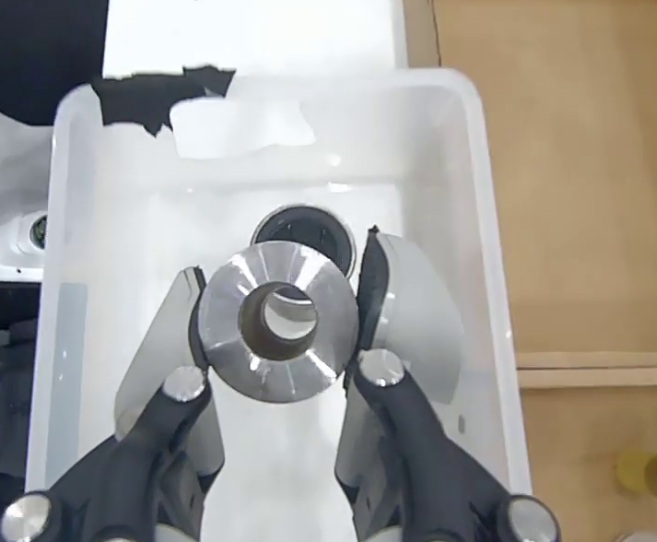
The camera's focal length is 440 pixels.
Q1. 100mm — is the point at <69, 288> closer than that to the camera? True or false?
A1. False

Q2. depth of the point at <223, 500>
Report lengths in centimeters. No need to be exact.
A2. 25cm

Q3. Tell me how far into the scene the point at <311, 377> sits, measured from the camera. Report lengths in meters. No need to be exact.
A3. 0.10m

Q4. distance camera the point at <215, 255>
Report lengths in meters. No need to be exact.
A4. 0.28m

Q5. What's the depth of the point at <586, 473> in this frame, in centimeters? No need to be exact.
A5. 26cm

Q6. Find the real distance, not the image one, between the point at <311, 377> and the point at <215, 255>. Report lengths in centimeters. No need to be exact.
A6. 19cm

